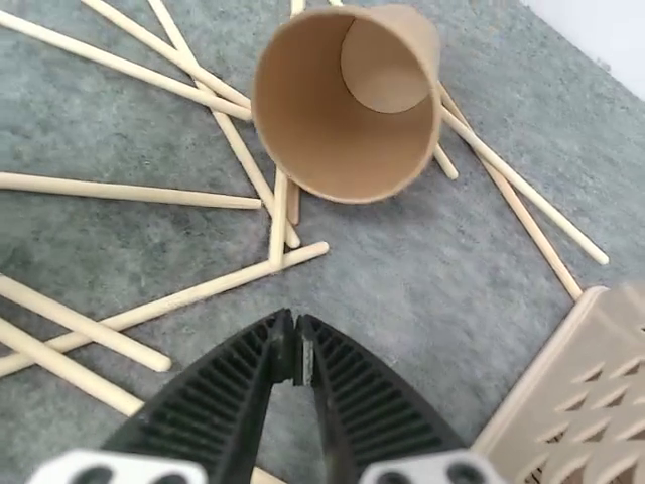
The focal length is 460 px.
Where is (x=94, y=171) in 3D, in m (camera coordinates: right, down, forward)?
(-0.099, -0.029, 0.205)

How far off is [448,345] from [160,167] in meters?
0.161

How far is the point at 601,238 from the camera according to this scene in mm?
282

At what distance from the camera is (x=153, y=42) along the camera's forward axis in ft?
0.773

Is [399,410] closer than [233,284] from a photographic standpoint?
Yes

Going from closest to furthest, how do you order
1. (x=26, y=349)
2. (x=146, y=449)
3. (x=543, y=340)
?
(x=146, y=449)
(x=26, y=349)
(x=543, y=340)

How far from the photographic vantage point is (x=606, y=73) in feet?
1.192

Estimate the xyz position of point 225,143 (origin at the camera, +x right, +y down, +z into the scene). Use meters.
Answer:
(-0.046, -0.047, 0.229)

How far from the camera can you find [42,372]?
0.160m

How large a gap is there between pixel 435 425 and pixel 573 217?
9.65 inches

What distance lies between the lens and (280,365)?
119mm

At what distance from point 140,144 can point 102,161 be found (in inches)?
0.74

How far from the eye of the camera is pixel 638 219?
29.8cm

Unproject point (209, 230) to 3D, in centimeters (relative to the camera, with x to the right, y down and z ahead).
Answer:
(-4.9, -0.3, 20.8)

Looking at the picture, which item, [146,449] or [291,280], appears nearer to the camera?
[146,449]

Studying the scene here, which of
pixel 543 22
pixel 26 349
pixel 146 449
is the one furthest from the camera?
pixel 543 22

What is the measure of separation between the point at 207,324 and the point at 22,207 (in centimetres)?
8.8

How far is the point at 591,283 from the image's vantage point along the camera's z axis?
10.35 inches

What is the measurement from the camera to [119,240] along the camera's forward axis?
0.193 meters

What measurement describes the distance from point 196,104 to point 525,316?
20.3cm

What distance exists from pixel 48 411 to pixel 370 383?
120mm

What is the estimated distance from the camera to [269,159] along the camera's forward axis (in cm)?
23.2

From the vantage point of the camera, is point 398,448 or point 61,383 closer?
point 398,448
